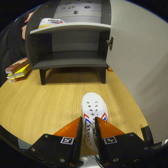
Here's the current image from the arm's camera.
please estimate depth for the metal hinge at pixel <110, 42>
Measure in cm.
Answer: roughly 22.8 centimeters
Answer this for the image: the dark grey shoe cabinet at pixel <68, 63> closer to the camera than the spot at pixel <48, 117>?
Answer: no
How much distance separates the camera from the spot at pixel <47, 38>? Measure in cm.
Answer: roughly 34.9 centimeters
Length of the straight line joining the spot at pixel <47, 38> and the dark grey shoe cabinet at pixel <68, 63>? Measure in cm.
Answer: roughly 28.7 centimeters
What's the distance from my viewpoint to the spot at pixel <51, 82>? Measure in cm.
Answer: roughly 38.1 centimeters
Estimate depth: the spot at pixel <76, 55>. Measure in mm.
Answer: roughly 376 millimeters
